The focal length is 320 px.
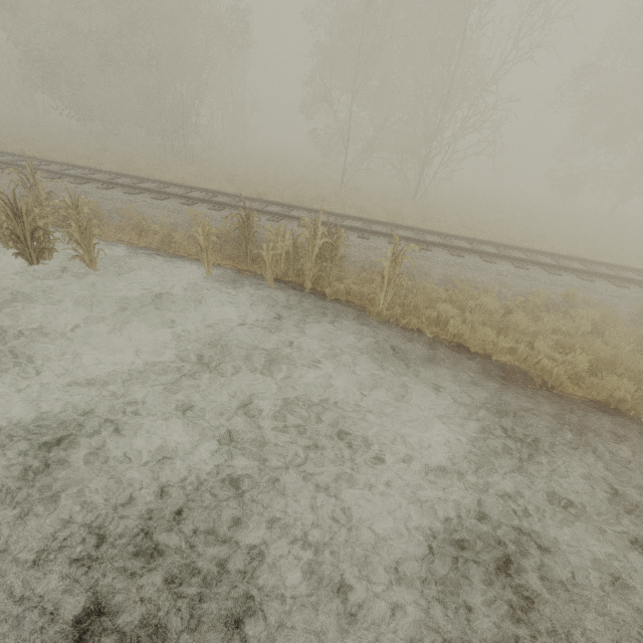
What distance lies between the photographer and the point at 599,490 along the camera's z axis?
4355 mm

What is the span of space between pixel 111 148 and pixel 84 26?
31.8 feet

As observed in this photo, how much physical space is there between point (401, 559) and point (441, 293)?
562 centimetres

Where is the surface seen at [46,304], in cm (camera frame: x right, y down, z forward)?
(-536, -32, 627)

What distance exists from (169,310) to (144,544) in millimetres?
4509

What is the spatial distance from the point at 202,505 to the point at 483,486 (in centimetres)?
349

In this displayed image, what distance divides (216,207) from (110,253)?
3.64m

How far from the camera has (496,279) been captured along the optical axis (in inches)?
361

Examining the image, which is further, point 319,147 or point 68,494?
point 319,147

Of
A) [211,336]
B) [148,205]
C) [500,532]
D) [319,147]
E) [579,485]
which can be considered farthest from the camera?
[319,147]

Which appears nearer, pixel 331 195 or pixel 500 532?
pixel 500 532

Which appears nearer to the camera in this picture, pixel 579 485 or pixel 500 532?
pixel 500 532

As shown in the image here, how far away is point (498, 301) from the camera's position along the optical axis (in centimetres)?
866

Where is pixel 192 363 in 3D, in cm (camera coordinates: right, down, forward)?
(-219, 71, 544)

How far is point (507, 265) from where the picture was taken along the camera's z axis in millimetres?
9969

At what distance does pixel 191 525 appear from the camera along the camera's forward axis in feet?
10.9

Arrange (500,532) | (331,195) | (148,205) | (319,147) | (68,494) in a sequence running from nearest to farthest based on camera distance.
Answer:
(68,494), (500,532), (148,205), (331,195), (319,147)

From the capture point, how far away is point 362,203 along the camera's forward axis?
1641 cm

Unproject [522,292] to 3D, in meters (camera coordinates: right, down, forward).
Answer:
(5.51, -0.78, 8.80)

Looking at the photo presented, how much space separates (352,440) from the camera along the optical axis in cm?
454

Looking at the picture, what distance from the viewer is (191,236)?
9281 mm

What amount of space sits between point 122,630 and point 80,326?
4923 mm

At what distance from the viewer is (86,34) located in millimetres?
18141
